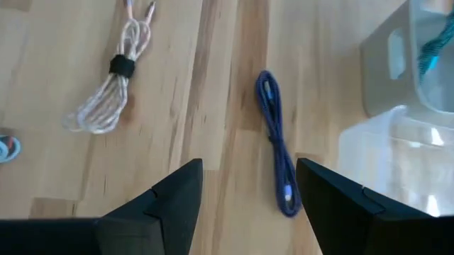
> How big is the gap between the gripper tips and the beige bin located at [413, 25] (cm)?
The beige bin is 25.2 cm away.
